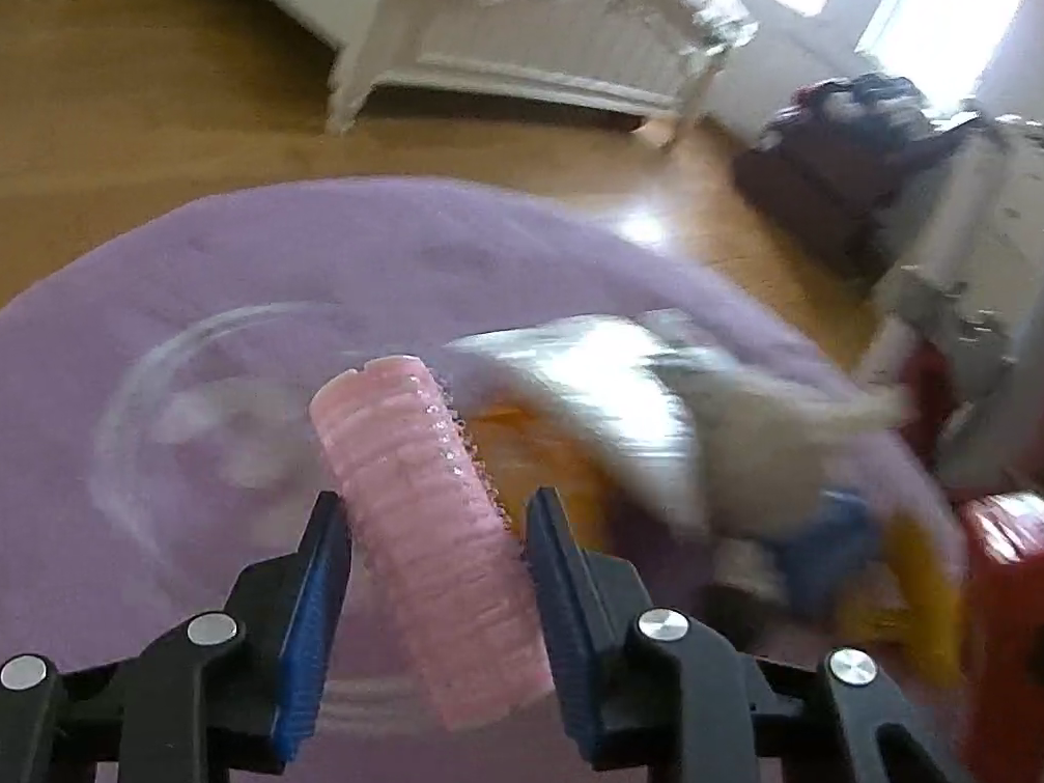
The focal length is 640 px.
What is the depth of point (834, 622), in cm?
21.2
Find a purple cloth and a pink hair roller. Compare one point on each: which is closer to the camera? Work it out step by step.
Purple cloth: pixel (116, 448), depth: about 17.3 cm
Pink hair roller: pixel (444, 556), depth: about 10.8 cm
Depths: 10.8 < 17.3
Answer: pink hair roller
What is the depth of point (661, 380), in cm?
22.4
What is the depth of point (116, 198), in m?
1.138
